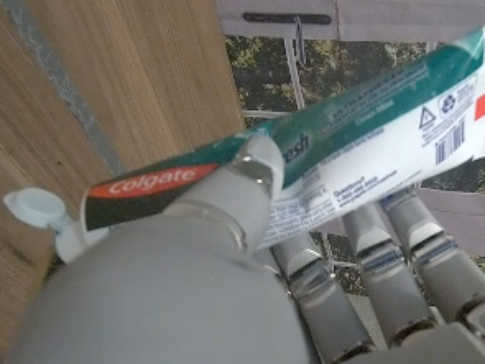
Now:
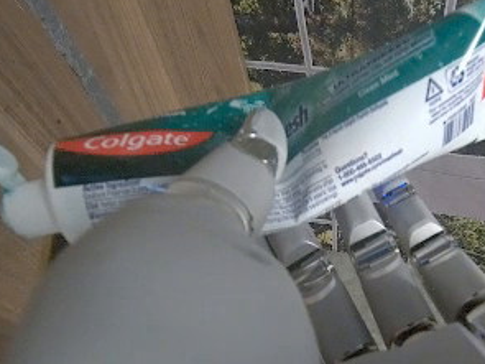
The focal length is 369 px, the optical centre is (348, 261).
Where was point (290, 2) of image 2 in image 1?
[283, 57]
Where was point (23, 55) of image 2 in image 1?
[29, 103]
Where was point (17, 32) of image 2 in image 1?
[25, 83]
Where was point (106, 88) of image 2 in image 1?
[106, 133]
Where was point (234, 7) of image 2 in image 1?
[232, 63]
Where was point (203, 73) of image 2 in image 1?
[201, 121]
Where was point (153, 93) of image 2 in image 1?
[152, 138]
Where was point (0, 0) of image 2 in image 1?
[11, 56]
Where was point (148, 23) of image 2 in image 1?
[149, 77]
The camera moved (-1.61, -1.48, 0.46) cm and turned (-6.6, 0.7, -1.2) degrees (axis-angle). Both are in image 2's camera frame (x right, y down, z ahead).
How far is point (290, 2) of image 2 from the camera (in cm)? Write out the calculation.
Same point in image 1: (283, 57)
Lens distortion: small, but non-square pixels can throw off triangulation
Depth ≈ 48.6 cm
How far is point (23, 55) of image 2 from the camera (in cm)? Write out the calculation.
Same point in image 1: (29, 103)
Lens distortion: small, but non-square pixels can throw off triangulation
Depth ≈ 26.7 cm
